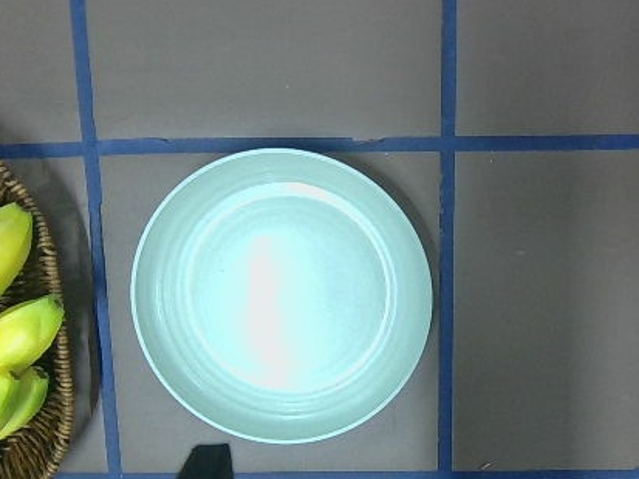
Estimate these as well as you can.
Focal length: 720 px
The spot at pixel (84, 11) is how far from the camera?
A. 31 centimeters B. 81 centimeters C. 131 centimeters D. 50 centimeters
D. 50 centimeters
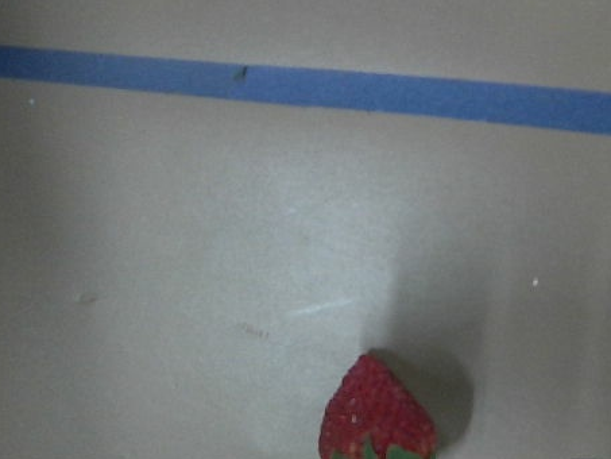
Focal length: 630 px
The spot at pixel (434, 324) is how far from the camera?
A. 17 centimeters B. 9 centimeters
A. 17 centimeters
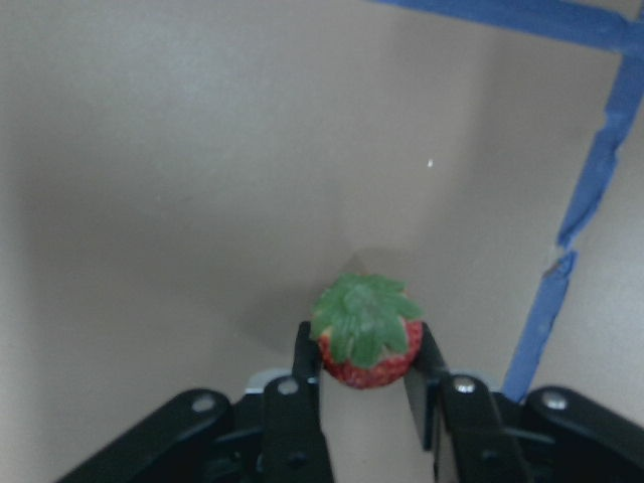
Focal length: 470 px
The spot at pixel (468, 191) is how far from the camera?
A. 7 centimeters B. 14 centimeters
B. 14 centimeters
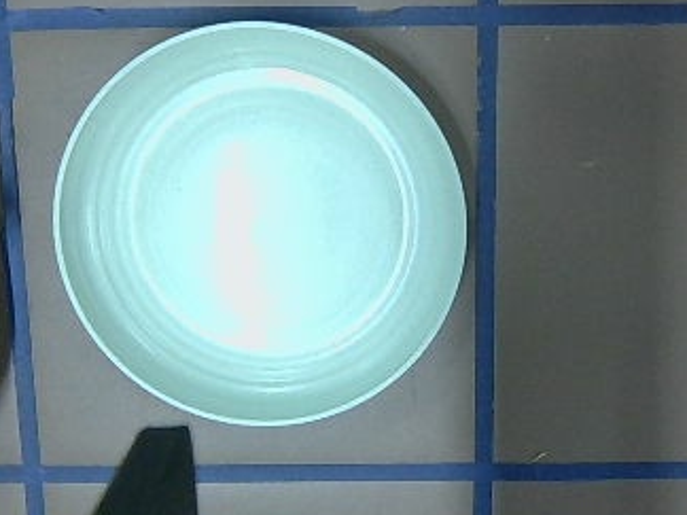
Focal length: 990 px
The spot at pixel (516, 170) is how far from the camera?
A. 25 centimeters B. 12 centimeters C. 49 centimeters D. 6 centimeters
C. 49 centimeters
